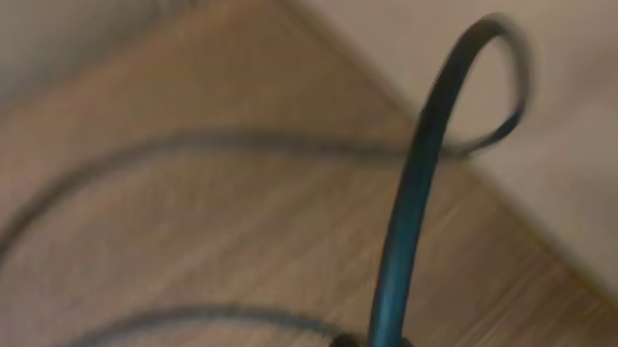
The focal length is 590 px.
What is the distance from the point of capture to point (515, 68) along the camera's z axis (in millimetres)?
236

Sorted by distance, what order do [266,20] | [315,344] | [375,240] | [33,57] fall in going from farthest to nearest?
[266,20] > [33,57] > [375,240] > [315,344]

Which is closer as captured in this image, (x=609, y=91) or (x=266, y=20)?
(x=609, y=91)

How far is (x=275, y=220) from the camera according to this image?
287 millimetres

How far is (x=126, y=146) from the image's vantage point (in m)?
0.302

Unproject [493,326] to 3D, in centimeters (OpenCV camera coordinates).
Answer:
(8.5, 7.0, 26.6)

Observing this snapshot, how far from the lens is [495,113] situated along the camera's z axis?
26.3 centimetres

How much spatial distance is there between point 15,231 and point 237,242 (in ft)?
0.324

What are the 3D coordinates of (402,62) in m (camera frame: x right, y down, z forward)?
(0.049, -0.057, 0.299)

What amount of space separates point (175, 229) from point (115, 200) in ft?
0.106

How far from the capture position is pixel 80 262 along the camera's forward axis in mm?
277

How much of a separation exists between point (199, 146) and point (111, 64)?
69 mm

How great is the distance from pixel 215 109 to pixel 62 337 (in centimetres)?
12.6

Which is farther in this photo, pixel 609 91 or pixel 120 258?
pixel 120 258

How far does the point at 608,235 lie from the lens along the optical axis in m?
0.249

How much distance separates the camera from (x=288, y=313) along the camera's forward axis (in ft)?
0.879

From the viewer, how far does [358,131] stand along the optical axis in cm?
30.9

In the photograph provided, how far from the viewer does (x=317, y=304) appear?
0.270 metres

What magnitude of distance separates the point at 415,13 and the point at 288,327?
0.501 ft

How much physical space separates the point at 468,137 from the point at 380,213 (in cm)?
5.9

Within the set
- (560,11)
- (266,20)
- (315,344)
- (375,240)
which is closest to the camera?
(560,11)

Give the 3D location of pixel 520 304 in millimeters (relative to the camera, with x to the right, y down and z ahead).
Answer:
(100, 62, 271)

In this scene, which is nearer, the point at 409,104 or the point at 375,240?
the point at 375,240
